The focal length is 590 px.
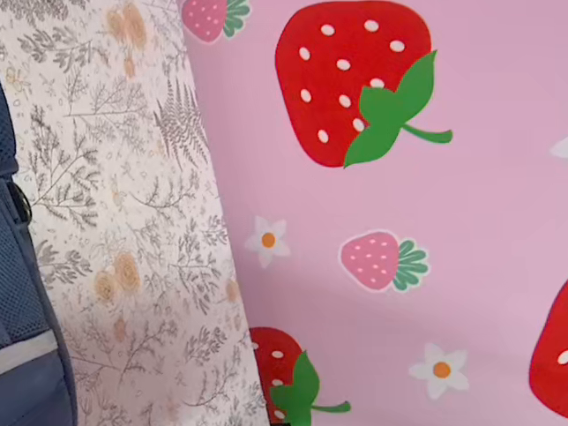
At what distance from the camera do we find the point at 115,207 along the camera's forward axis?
543 millimetres

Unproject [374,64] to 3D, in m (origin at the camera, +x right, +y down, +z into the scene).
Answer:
(0.087, -0.147, 0.773)

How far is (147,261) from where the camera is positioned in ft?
1.87

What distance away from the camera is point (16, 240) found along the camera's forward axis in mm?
285

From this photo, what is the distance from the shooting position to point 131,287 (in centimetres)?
53.6

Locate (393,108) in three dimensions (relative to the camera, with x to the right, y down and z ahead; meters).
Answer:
(0.109, -0.102, 0.768)

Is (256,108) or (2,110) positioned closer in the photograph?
(2,110)

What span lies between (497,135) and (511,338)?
20.4 cm

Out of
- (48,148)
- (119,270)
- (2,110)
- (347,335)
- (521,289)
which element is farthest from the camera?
(347,335)

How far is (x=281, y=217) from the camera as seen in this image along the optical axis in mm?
813

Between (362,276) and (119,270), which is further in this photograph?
(362,276)

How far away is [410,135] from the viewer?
0.76 meters

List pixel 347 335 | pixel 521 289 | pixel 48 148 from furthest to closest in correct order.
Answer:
1. pixel 347 335
2. pixel 521 289
3. pixel 48 148

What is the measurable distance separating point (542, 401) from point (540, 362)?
4.1cm

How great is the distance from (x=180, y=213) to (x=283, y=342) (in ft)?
0.83

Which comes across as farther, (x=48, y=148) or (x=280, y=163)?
(x=280, y=163)

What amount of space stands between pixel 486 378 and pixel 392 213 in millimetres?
206

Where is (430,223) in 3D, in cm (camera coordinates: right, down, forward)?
(15.4, 1.9, 75.9)

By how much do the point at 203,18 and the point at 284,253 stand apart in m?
0.30

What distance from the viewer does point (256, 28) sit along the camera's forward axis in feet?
2.67

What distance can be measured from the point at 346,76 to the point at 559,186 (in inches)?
9.70

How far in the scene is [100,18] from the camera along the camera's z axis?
1.958ft

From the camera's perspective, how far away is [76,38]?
1.796 ft
